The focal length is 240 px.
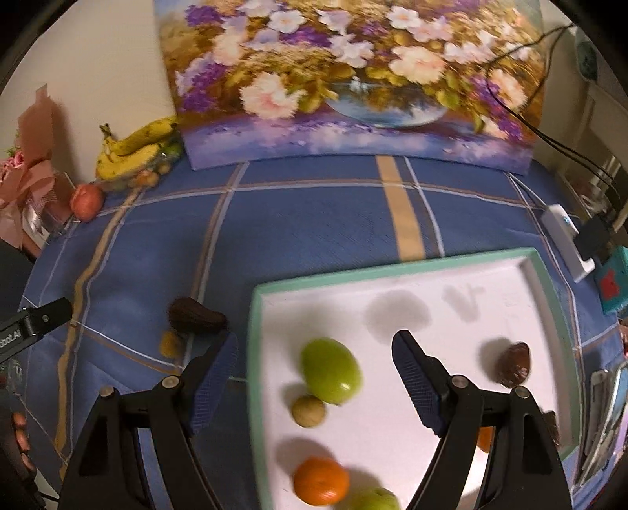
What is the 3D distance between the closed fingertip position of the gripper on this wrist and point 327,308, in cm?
6.7

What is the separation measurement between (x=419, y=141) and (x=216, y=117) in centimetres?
28.6

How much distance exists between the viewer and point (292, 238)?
9.18 inches

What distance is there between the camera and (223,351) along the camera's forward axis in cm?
9.3

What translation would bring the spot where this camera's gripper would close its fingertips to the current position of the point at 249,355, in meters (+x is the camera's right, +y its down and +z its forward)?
(-0.045, 0.023, 0.026)

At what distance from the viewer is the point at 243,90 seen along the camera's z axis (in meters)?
0.241

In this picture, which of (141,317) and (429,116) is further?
(429,116)

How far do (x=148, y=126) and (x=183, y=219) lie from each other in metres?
0.197

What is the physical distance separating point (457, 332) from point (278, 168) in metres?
0.285

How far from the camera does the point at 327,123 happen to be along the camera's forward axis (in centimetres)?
27.6

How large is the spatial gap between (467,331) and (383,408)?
0.096 m

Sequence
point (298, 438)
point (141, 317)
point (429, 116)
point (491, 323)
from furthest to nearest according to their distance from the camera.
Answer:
point (429, 116), point (141, 317), point (491, 323), point (298, 438)

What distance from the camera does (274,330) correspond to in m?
0.189

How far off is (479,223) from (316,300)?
0.206 m

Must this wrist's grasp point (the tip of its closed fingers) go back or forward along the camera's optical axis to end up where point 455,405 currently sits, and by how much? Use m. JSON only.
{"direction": "back", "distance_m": 0.070}

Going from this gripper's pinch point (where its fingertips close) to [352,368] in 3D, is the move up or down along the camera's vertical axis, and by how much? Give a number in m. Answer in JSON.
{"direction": "down", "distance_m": 0.026}

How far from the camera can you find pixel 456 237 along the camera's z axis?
0.215m

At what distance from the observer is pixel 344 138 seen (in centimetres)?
28.9

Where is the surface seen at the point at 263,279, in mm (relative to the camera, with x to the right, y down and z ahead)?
(-44, 10, 215)

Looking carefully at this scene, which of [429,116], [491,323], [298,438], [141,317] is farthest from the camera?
[429,116]

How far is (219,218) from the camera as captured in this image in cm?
26.0

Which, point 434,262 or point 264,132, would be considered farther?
point 264,132

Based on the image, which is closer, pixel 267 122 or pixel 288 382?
pixel 288 382

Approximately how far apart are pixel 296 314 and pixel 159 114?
1.424 feet

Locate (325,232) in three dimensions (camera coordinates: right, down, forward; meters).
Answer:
(0.012, -0.035, 0.232)

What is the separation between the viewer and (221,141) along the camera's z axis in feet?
0.973

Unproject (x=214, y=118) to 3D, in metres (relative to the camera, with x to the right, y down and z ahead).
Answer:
(-0.138, -0.212, 0.270)
